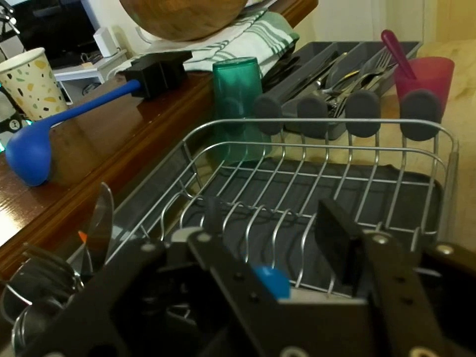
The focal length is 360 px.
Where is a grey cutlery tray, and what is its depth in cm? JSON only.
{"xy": [274, 105], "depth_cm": 48.3}
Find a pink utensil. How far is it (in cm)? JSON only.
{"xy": [388, 37], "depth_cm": 55.5}
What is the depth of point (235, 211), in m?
0.467
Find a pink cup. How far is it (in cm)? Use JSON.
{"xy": [433, 68], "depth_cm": 53.3}
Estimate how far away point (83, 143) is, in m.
0.521
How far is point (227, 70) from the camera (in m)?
0.510
